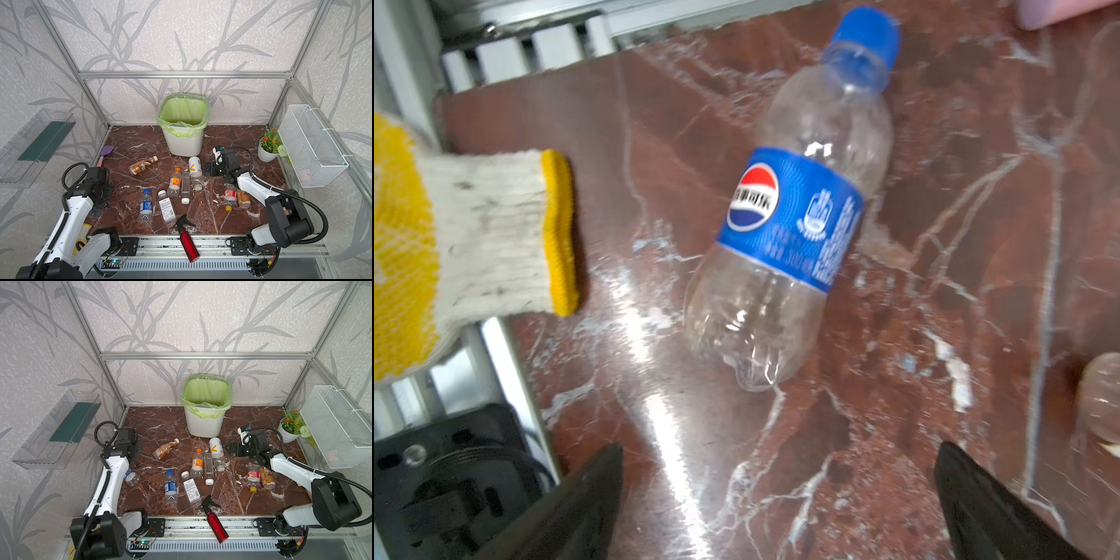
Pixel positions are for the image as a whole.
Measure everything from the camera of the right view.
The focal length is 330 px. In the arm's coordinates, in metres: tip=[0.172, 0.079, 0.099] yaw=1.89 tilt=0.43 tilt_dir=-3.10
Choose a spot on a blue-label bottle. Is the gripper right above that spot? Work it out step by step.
Blue-label bottle: at (792, 215)
Spot straight below the gripper: (753, 364)
Error right in the picture: about 0.015 m
Error up in the picture: about 0.074 m
Picture right, in the arm's axes = (cos(yaw), sin(yaw)) = (cos(1.89), sin(1.89)) = (-0.314, 0.949)
Picture up, in the arm's axes = (-sin(yaw), cos(yaw)) = (-0.949, -0.314)
Move = error right * picture right + error up * picture up = 0.015 * (-0.314, 0.949) + 0.074 * (-0.949, -0.314) = (-0.075, -0.009) m
Goal = tip + move = (0.172, 0.079) + (-0.075, -0.009) = (0.097, 0.070) m
Length of the move = sqrt((-0.075)^2 + (-0.009)^2) = 0.076 m
Lined up (within 0.02 m)? 0.076 >= 0.02, so no
